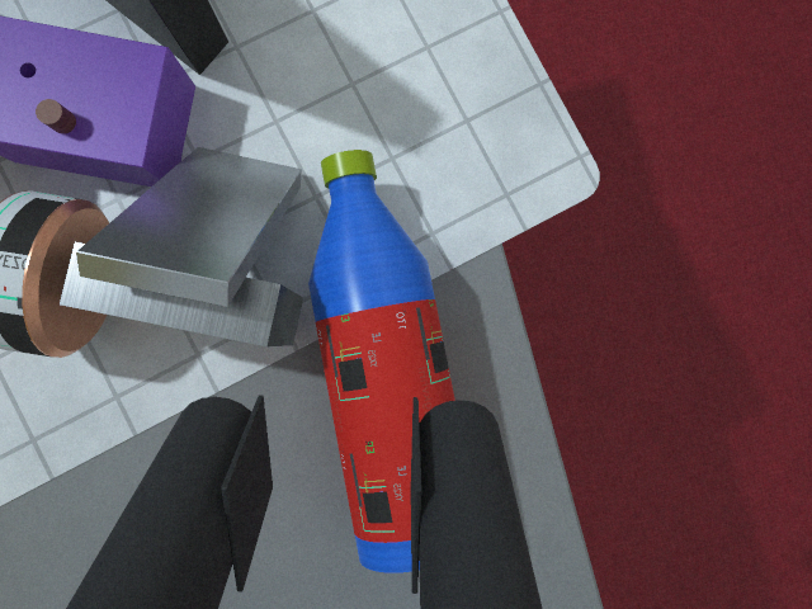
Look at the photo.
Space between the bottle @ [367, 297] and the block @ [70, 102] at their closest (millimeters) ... 91 mm
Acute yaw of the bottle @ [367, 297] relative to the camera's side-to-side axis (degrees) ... 79°
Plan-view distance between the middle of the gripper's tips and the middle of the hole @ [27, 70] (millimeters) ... 244 mm
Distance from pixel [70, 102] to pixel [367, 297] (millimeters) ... 192 mm
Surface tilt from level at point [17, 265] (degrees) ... 2°
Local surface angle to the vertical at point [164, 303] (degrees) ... 90°
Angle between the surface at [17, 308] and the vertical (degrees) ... 63°
